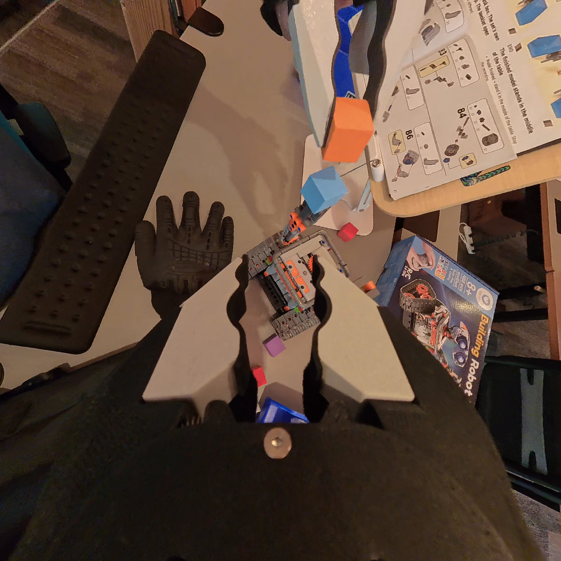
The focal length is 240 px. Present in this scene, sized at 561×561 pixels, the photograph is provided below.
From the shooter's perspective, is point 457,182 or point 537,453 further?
point 537,453

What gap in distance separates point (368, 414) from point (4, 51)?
2.622 m

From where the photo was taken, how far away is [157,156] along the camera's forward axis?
409 millimetres

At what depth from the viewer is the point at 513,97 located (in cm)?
26.6

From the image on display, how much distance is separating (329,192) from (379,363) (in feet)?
0.517

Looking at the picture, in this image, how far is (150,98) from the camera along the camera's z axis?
424mm

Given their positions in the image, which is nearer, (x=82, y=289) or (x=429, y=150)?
(x=429, y=150)

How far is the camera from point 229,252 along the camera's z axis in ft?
1.302

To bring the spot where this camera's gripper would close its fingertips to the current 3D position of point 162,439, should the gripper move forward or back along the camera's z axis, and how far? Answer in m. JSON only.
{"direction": "back", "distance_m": 0.103}

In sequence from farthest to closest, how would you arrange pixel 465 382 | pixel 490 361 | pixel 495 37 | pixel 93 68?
pixel 93 68 → pixel 490 361 → pixel 465 382 → pixel 495 37

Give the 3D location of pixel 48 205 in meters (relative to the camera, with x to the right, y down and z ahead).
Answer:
(-0.325, -0.104, 0.329)

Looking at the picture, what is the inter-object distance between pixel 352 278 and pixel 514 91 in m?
0.319

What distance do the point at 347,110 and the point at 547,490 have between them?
1632mm

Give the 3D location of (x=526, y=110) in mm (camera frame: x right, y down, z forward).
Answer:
(270, -186, 258)

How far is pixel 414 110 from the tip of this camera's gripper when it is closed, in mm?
317

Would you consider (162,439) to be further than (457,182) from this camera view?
No

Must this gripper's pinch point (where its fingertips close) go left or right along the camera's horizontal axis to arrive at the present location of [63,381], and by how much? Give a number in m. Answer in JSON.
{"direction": "left", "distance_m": 0.245}

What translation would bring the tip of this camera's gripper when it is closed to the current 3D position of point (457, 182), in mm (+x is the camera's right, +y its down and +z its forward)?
(215, -105, 133)

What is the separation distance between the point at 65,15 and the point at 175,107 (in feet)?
7.454

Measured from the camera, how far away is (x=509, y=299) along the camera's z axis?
1.942 metres

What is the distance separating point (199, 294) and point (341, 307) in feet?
0.192

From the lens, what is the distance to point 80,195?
352 mm

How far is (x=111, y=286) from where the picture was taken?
35.0 centimetres

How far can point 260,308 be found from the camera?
0.410 metres

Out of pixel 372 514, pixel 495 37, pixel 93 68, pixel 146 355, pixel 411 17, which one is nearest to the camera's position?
pixel 372 514

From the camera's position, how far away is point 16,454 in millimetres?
230

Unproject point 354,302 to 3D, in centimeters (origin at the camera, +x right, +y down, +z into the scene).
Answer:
(3.0, 0.9, 9.5)
